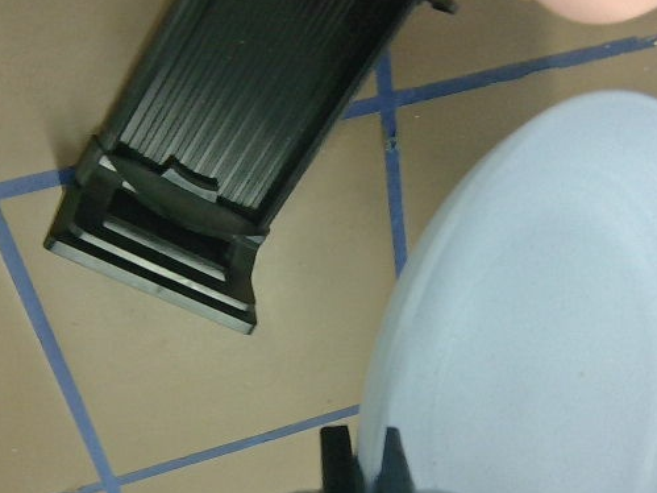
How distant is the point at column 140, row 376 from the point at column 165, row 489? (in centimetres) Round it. 11 cm
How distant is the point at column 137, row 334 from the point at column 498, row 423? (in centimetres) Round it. 27 cm
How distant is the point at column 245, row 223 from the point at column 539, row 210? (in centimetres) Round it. 21 cm
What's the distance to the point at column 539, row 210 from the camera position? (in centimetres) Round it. 19 cm
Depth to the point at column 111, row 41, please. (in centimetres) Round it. 32 cm
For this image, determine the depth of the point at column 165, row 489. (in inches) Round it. 18 in
